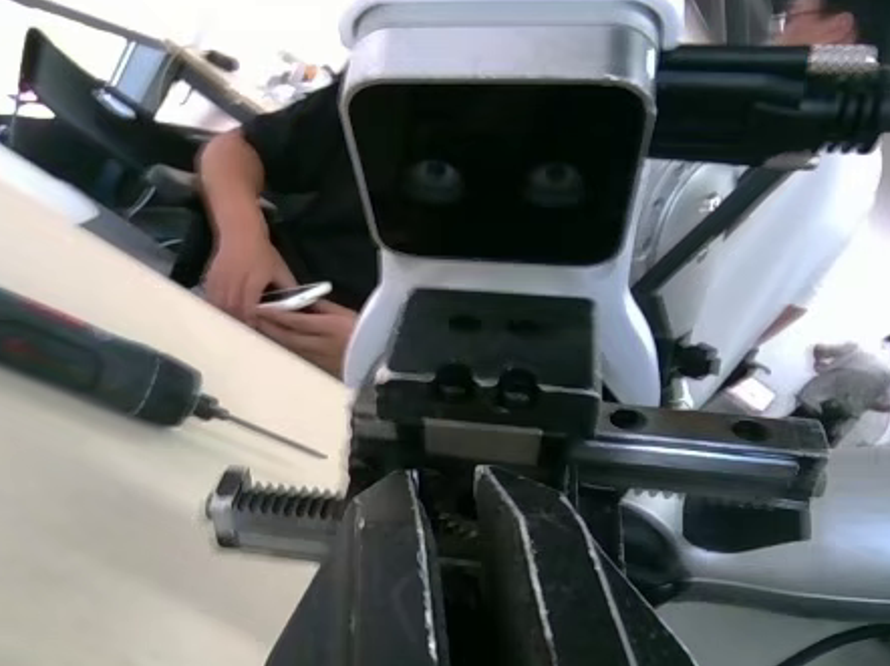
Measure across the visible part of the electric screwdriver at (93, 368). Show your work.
Real size ≈ 3.6 cm
Endpoints: (82, 396), (107, 334)
Size in pixels = √((107 - 82)² + (396 - 334)²) = 67 px
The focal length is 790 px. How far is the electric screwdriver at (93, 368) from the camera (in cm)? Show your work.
Depth = focal length · real size / size in pixels = 790 · 3.6 / 67 = 42.4 cm
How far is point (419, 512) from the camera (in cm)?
7.8
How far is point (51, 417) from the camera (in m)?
0.400
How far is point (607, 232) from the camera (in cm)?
12.7
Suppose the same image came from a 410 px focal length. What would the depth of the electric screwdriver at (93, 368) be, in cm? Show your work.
Depth = focal length · real size / size in pixels = 410 · 3.6 / 67 = 22.0 cm
